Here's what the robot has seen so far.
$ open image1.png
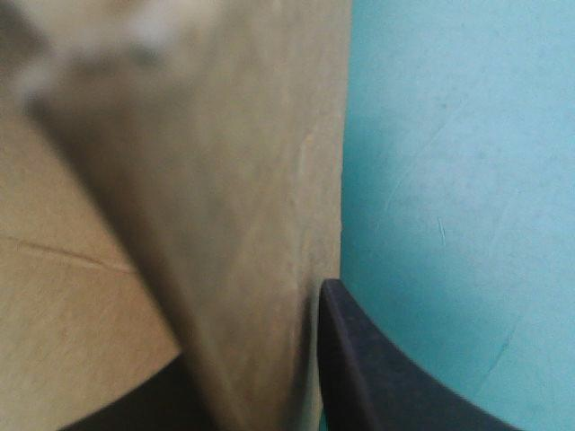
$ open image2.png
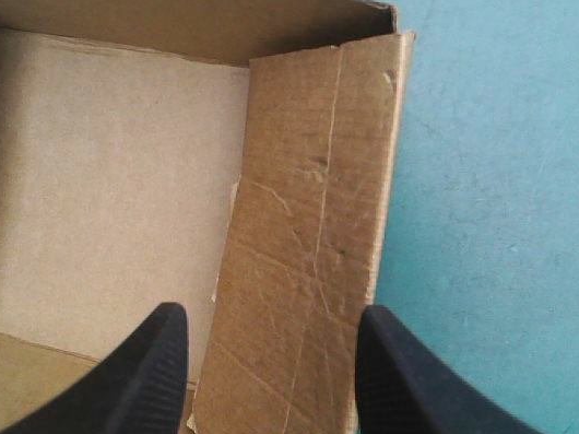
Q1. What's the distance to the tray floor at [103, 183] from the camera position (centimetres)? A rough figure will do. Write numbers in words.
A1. thirty centimetres

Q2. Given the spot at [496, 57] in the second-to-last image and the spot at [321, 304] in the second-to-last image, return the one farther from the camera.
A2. the spot at [496, 57] in the second-to-last image

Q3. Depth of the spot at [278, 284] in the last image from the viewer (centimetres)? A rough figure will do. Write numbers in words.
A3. twenty-one centimetres

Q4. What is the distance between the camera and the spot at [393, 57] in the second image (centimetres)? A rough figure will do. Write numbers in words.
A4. seventeen centimetres

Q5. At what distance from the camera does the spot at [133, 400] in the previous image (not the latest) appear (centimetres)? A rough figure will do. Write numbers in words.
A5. seven centimetres

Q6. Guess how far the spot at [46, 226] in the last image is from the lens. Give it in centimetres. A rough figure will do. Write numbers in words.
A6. thirty centimetres

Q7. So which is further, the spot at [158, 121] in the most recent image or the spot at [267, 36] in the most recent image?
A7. the spot at [158, 121] in the most recent image

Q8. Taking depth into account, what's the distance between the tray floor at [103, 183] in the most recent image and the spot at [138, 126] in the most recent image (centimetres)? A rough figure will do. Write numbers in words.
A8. four centimetres

